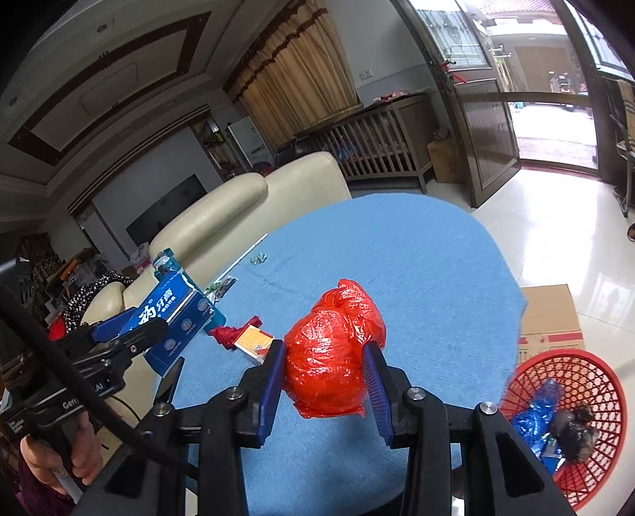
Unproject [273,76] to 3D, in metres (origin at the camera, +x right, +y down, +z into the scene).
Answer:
(-0.658, -2.751, 2.962)

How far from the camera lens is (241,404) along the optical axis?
0.227ft

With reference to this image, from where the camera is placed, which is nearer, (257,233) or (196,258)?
(196,258)

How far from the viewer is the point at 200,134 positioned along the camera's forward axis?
3973mm

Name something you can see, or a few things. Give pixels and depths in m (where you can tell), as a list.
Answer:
- blue wrapper [532,424]
- toothpaste box [173,306]: 0.172 m
- cardboard box [552,314]
- basket [599,383]
- balled-up red plastic bag [330,358]: 0.107 m

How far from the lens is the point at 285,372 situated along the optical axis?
0.104 metres

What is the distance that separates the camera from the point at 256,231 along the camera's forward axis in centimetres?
93.4

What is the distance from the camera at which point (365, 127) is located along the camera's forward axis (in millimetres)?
1976

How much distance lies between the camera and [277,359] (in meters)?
0.097

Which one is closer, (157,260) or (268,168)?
(157,260)

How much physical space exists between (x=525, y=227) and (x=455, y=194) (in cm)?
72.7

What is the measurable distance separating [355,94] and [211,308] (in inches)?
119.37

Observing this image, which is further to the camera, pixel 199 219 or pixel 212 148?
pixel 212 148

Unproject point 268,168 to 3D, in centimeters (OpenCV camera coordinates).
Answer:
(-88.0, -160.6, 419.4)

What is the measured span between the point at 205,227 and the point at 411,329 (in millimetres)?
755

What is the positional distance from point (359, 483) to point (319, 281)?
38.8 cm

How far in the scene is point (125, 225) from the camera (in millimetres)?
3425

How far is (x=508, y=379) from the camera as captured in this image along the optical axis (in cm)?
19.9
